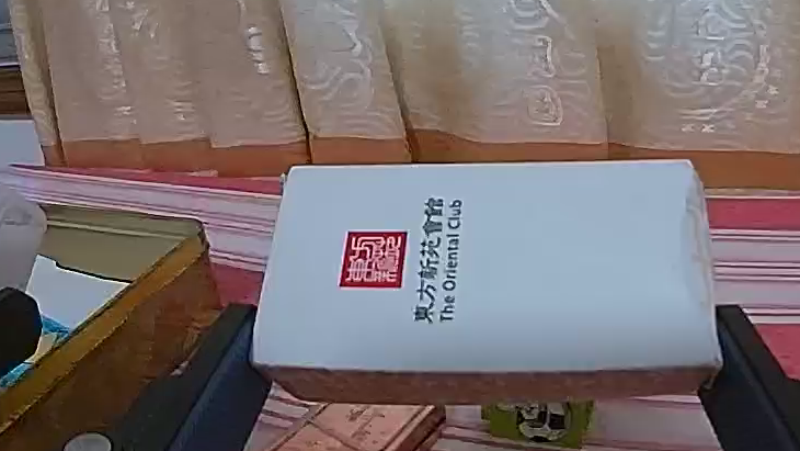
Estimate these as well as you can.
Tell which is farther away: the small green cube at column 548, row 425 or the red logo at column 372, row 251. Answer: The small green cube
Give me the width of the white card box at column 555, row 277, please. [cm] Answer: 4.2 centimeters
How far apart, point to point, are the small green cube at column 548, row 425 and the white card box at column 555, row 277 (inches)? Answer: 6.5 inches
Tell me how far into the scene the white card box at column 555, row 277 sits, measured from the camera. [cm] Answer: 10.6 centimeters
